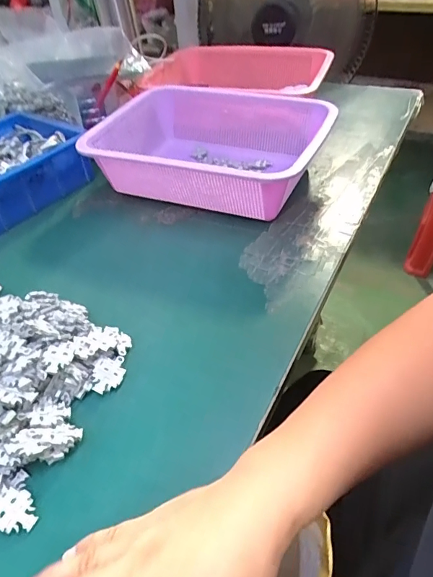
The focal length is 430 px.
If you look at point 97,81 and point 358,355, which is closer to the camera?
point 358,355

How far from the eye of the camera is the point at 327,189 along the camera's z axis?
0.570m

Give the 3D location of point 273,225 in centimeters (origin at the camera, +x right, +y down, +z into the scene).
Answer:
(7.0, -7.7, 51.7)

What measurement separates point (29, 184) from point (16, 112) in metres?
0.167

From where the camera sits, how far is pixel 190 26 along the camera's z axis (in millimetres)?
753

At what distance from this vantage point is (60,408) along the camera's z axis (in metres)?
0.344

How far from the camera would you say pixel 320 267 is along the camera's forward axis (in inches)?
18.26

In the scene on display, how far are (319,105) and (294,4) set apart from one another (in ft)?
1.137

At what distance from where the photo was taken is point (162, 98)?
0.640m

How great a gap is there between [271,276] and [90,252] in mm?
224

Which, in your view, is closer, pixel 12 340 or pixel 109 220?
pixel 12 340

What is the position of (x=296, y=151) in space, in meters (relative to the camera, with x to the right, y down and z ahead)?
(0.117, -0.199, 0.621)

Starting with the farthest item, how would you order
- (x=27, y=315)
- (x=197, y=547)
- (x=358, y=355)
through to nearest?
(x=27, y=315) → (x=358, y=355) → (x=197, y=547)

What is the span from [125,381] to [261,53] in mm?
655

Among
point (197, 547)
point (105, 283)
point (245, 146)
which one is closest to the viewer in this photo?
point (197, 547)

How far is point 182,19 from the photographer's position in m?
0.756

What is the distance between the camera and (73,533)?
0.932 ft

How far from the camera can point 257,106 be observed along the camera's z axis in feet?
1.977

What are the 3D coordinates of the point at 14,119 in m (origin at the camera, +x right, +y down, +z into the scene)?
(-0.305, -0.255, 0.643)

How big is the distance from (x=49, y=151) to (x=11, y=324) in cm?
27.6

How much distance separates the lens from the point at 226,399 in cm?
36.0

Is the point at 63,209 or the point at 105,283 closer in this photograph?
the point at 105,283

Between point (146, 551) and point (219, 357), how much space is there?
18.3 centimetres
